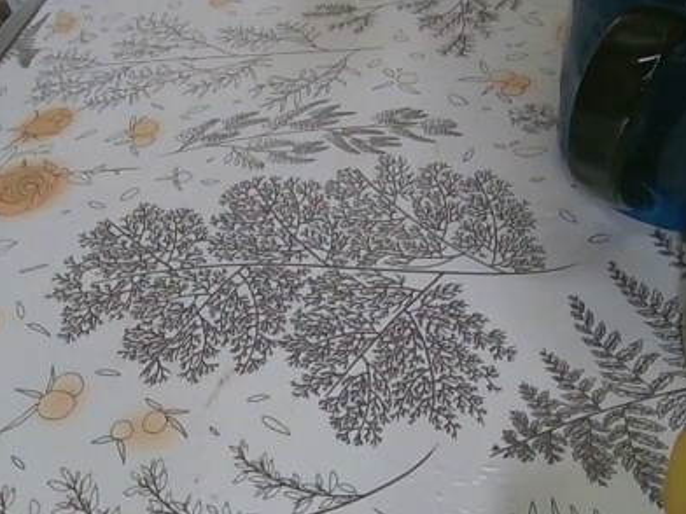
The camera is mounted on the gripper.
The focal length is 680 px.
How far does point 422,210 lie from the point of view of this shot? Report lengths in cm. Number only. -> 22.6
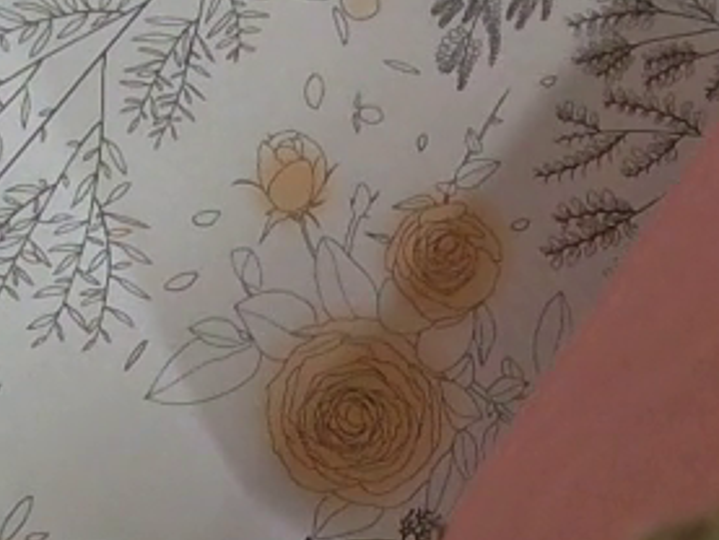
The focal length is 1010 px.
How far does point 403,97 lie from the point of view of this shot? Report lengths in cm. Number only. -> 24.4
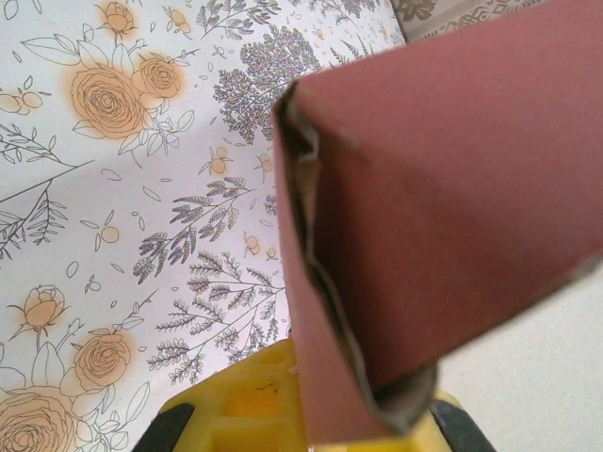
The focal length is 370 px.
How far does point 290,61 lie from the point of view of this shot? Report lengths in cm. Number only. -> 34.1
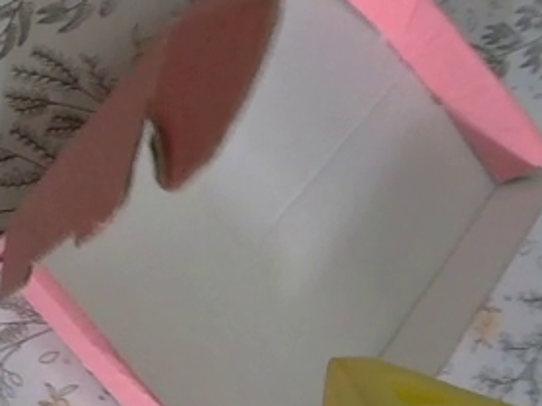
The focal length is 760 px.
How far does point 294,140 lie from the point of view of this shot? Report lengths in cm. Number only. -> 30.8
